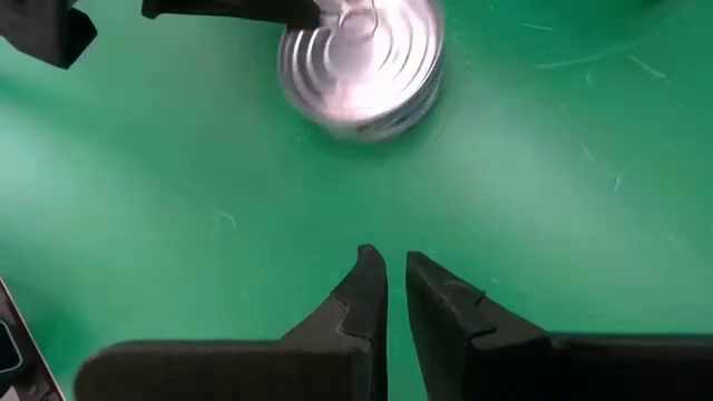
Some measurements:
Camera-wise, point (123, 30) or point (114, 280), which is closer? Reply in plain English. Point (114, 280) is nearer.
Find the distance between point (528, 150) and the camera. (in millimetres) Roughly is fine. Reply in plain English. 175 millimeters or so.
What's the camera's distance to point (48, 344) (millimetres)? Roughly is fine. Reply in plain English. About 242 millimeters.
